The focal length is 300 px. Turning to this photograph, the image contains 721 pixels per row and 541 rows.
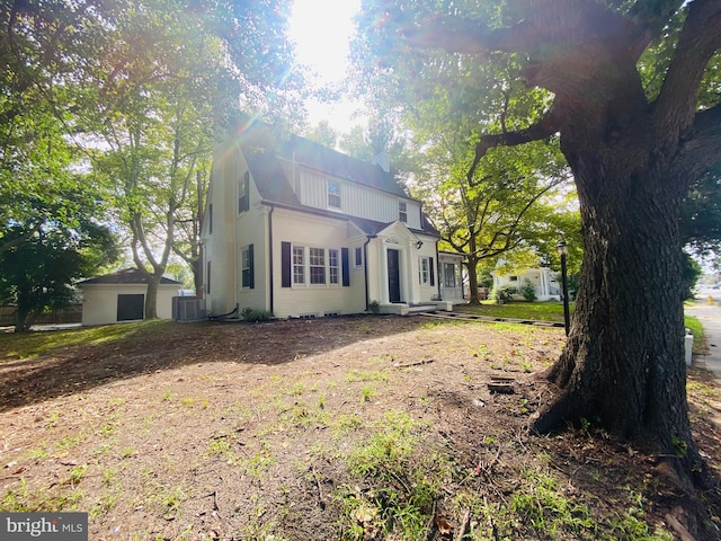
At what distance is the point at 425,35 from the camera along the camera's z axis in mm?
3635

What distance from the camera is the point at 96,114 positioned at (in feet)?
24.6

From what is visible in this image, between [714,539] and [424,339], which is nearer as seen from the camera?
[714,539]

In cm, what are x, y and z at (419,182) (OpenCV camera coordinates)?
(441, -659, 2245)

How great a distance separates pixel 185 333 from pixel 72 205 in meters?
9.33

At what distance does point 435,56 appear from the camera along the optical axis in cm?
466

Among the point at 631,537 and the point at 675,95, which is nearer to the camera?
the point at 631,537

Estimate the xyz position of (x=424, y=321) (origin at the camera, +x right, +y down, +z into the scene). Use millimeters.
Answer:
(2085, 1679, 9875)

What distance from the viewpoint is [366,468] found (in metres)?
2.22

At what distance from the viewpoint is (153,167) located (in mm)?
17188

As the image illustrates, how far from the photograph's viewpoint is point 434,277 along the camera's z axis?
1577 cm

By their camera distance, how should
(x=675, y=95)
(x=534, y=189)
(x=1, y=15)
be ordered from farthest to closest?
1. (x=534, y=189)
2. (x=1, y=15)
3. (x=675, y=95)

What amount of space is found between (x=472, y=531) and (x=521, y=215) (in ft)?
62.6

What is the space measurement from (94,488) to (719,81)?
8943 mm

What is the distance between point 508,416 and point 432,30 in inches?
172

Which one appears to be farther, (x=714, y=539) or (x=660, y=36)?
(x=660, y=36)

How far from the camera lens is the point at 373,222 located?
45.5 feet

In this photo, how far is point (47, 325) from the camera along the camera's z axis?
20.6 meters

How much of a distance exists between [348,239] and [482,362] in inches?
339

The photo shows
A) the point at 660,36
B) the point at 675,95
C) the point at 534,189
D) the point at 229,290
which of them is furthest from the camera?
the point at 534,189

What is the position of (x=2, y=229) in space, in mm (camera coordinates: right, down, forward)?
(-16861, -1938, 14211)

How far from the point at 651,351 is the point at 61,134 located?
47.6 ft

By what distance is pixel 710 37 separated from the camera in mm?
2529
